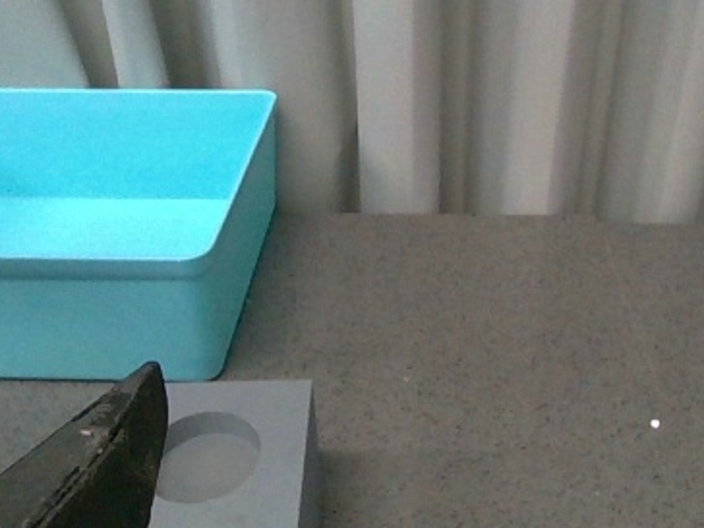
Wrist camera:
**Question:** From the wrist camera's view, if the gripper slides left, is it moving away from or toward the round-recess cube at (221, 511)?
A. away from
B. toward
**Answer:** B.

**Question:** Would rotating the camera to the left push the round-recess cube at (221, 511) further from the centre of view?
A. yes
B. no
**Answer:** B.

